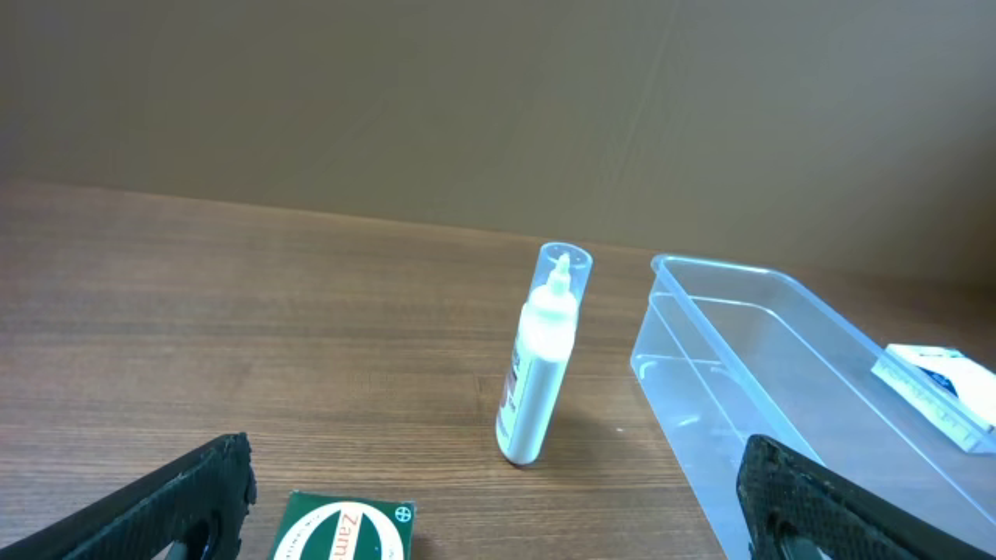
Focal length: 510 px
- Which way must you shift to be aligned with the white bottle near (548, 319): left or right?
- Right.
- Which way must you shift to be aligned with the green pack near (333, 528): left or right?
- Left.
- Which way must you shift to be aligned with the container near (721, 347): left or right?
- Right.
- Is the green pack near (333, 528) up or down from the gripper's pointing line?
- Down.
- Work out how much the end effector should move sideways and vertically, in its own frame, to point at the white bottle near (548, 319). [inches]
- 1.1 inches right, 2.7 inches down.
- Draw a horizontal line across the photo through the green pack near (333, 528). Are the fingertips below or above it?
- Above.
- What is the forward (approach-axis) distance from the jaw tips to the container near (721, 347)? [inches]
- About 6.9 inches.
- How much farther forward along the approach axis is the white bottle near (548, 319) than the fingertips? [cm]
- About 16.7 centimeters.
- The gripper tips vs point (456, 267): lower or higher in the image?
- Lower.
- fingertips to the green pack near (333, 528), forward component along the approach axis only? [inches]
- About 3.3 inches.
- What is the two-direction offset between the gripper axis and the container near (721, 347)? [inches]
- 5.1 inches right, 3.6 inches down.
